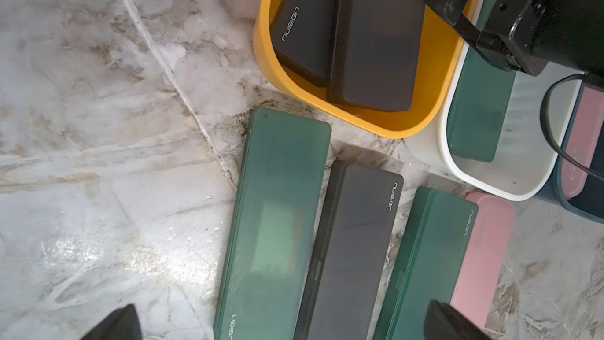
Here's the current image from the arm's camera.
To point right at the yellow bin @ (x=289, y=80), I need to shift 0.4 cm right and 4.0 cm up.
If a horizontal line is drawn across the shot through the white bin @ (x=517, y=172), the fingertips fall below it.
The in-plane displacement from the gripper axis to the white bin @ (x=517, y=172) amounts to 25.0 cm right and 7.1 cm down.
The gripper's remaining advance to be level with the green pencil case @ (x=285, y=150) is 15.8 cm.
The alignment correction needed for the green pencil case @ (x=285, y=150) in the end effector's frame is 0.3 cm right and 2.1 cm down.
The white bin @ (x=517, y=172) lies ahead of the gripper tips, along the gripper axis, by 20.9 cm.
